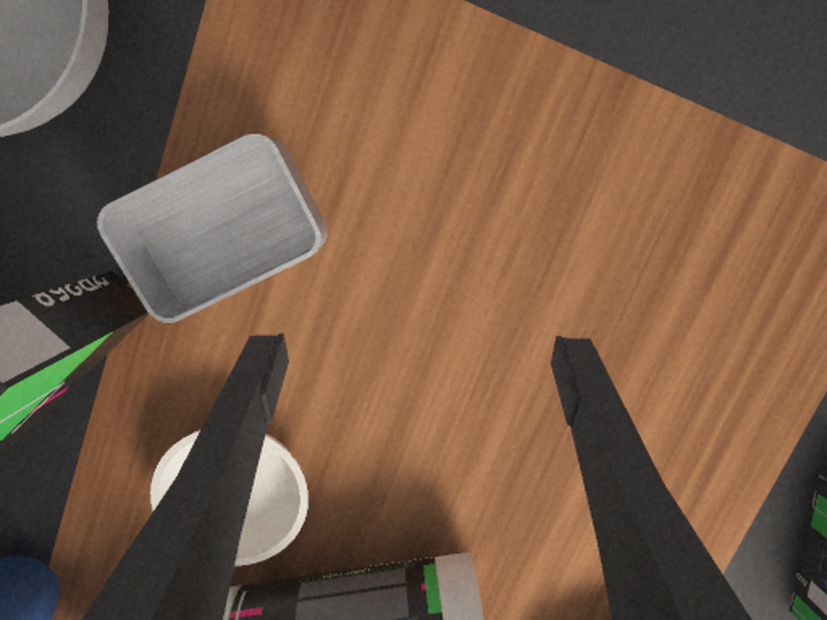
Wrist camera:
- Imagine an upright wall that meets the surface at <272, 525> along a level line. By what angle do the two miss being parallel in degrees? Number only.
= 33
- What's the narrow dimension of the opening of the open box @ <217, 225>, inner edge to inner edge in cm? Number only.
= 4.2
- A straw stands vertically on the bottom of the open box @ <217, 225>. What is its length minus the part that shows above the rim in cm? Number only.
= 2.2
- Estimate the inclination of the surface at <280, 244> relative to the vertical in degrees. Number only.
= 90
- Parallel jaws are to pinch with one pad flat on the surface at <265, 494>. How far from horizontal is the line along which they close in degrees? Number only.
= 90
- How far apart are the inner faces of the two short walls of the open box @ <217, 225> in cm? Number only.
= 6.4
